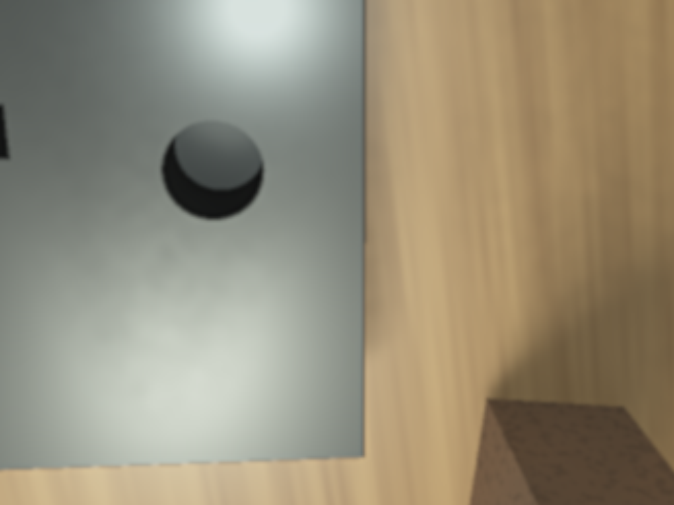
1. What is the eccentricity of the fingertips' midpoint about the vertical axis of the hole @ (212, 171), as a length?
2.5 in
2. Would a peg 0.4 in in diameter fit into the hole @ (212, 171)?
Yes
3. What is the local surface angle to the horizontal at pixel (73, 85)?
0°
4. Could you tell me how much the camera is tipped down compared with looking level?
71°
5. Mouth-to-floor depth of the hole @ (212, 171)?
0.9 in
